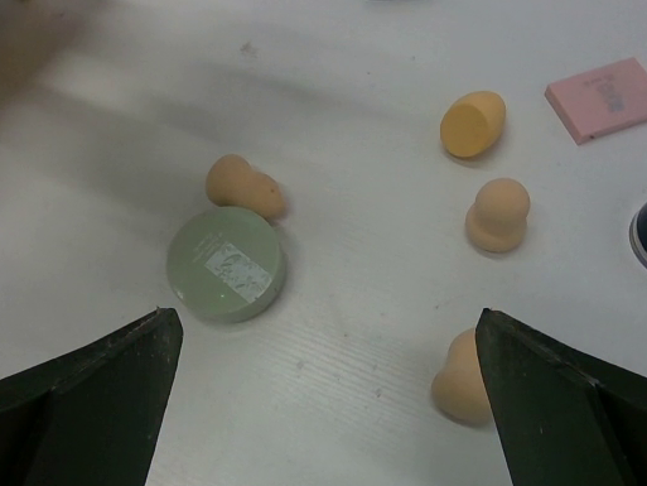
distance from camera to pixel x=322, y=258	13.6 inches.
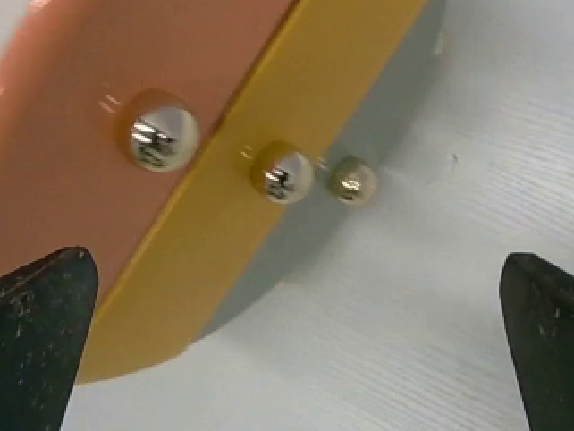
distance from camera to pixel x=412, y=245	14.8 inches.
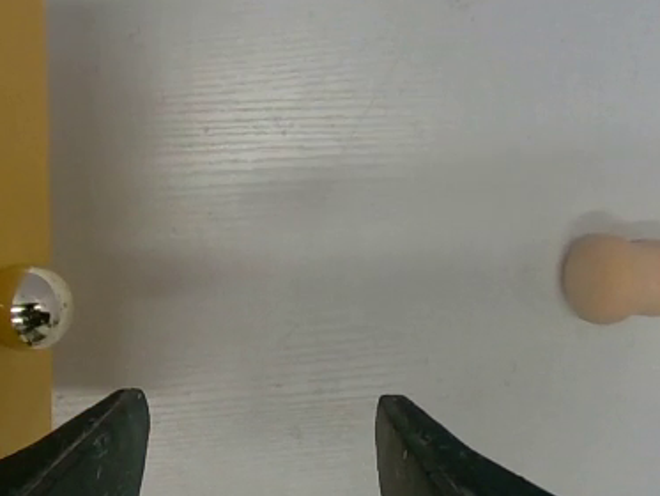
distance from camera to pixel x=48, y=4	11.6 inches.
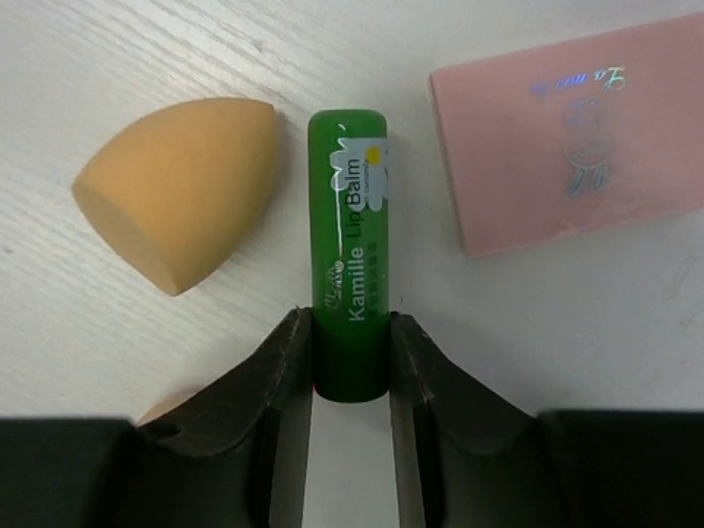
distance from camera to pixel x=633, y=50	5.8 inches.
